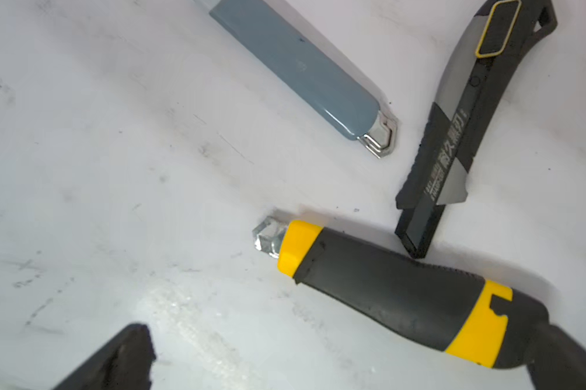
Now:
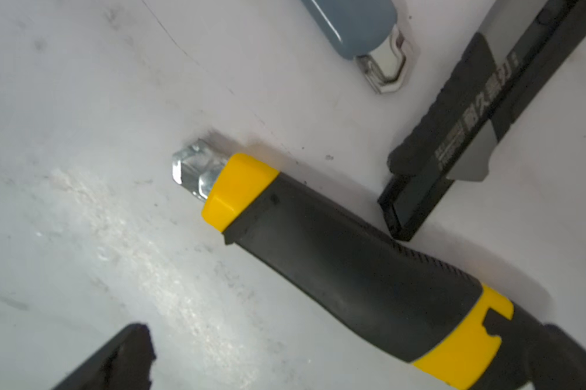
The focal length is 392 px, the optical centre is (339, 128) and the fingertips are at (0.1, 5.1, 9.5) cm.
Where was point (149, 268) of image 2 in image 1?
[248, 317]
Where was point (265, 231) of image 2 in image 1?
[321, 269]
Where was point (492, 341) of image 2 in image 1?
[501, 320]
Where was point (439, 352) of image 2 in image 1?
[463, 336]
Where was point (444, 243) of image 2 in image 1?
[453, 255]
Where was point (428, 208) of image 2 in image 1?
[432, 230]
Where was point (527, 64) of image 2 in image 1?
[472, 114]
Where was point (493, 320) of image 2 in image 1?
[497, 303]
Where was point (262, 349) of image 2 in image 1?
[337, 367]
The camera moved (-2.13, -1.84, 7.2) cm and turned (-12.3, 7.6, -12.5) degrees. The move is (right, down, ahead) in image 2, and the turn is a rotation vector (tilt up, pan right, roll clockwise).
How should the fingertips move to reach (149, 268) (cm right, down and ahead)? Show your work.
Match in image 1: (248, 317)
Lens distortion: small, but non-square pixels can throw off triangulation
Depth by eye ~ 16.5 cm
Right of the camera ~ -8.0 cm
Down from the camera ~ 5.5 cm
Offset = (right, down, depth) - fingertips = (-8.0, 5.5, 16.5) - (0.1, 5.1, 9.5) = (-8.1, 0.4, 7.0) cm
Between the fingers? no
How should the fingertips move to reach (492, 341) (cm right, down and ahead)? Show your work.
Match in image 1: (501, 320)
Lens distortion: small
Without the rotation = (501, 320) rotated by (12.3, -7.6, 12.5) degrees = (402, 241)
Shift in y = 241 - 341 = -100 px
Pixels from centre = 241 - 128 = 113 px
Depth = (focal length * move down - pixels from centre * move ahead) / shift = (392 * (-1.84) - 113 * 7.2) / (-100) = (-721.28 - 813.6) / (-100) = -1534.88 / (-100) = 15.3 cm
Right of the camera ~ 6.1 cm
Down from the camera ~ 7.7 cm
Offset = (right, down, depth) - fingertips = (6.1, 7.7, 15.3) - (0.1, 5.1, 9.5) = (6.0, 2.6, 5.8) cm
Between the fingers? no
